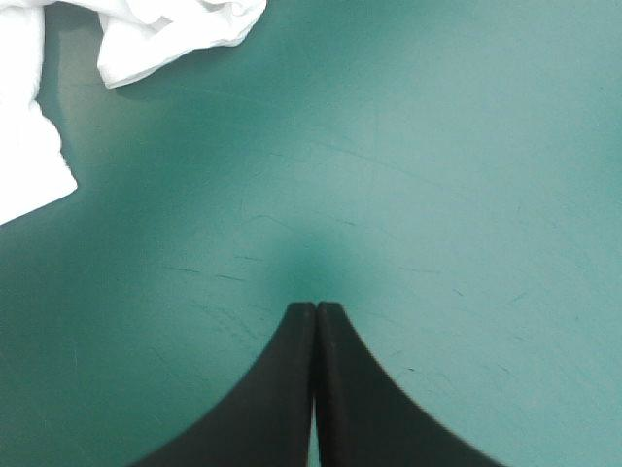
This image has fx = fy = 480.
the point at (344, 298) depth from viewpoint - 298 mm
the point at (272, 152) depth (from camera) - 301 mm
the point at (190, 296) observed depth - 296 mm
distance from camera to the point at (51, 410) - 291 mm
